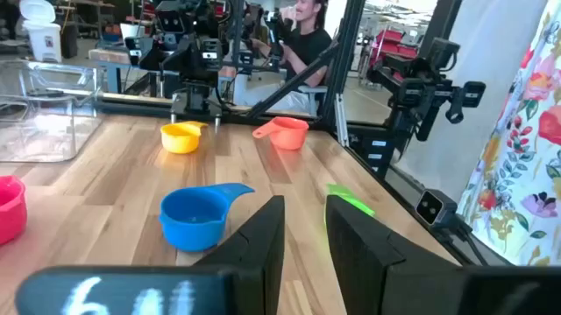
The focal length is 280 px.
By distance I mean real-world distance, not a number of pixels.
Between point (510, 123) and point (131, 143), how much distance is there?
1393mm

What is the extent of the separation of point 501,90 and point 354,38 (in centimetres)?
138.1

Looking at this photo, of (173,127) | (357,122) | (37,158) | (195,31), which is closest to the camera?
(37,158)

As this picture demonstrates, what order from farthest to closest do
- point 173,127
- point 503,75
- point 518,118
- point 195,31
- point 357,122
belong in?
point 503,75, point 518,118, point 357,122, point 173,127, point 195,31

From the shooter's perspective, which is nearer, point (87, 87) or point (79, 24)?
point (87, 87)

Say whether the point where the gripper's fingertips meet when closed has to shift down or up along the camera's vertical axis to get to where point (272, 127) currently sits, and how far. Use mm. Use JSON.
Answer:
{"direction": "up", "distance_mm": 92}

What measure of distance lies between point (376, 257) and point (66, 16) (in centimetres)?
525.8

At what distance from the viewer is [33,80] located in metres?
0.579

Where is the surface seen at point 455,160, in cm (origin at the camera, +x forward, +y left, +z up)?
(192.0, -117.8, -0.4)

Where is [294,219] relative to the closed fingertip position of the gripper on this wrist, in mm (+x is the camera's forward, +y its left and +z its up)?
(300, -7, -66)

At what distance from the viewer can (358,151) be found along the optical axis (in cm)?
84.5

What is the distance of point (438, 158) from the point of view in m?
2.066

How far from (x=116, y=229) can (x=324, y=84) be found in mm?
614

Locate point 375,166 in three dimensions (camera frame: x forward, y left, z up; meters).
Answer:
(0.878, -0.288, -0.021)

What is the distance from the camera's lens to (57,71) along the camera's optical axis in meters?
0.583

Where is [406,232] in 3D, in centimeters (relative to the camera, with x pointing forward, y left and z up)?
(42.4, -18.6, -10.9)

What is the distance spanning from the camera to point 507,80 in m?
1.561

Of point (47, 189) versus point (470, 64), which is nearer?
point (47, 189)

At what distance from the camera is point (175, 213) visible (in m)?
0.344

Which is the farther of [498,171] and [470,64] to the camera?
[470,64]

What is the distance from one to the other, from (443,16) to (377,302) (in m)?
2.179

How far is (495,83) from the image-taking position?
1.629m

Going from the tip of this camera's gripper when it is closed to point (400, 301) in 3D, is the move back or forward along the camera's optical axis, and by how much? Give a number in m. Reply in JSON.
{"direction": "back", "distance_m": 0.055}

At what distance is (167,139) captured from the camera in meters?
0.522

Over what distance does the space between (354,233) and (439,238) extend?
16.46 inches

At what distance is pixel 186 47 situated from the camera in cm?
50.4

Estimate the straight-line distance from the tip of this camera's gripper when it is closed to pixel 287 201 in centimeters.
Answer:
34.5
